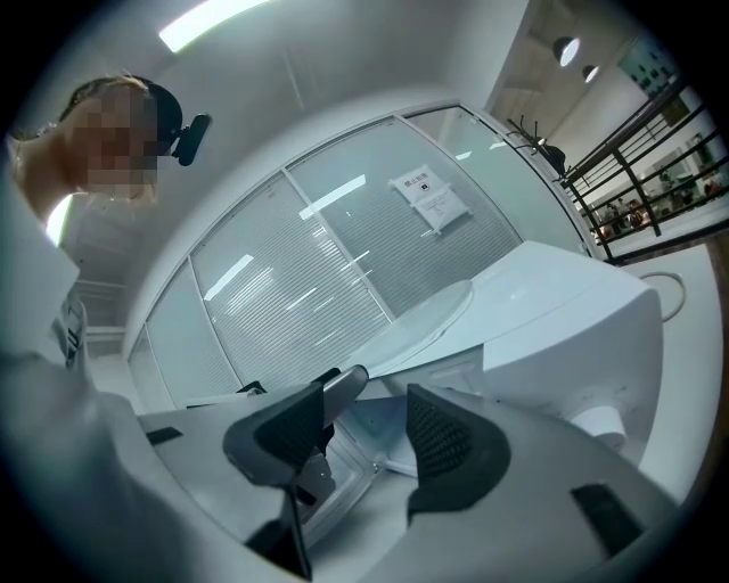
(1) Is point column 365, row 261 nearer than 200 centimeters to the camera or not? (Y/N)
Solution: Y
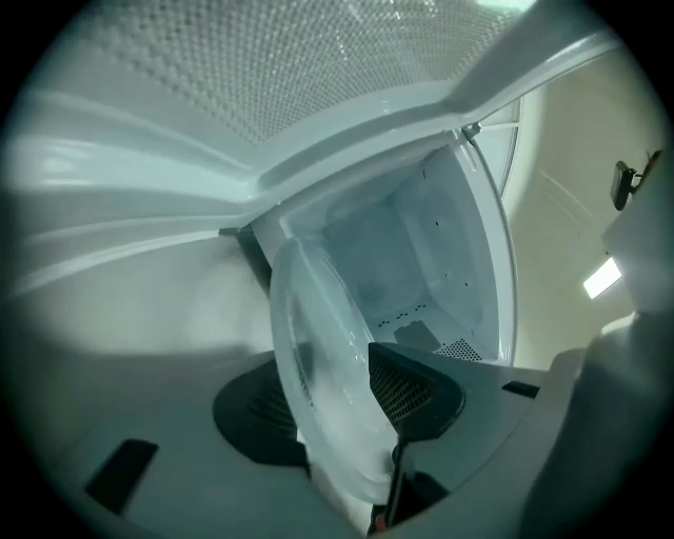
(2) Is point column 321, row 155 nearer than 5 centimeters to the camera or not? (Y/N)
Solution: N
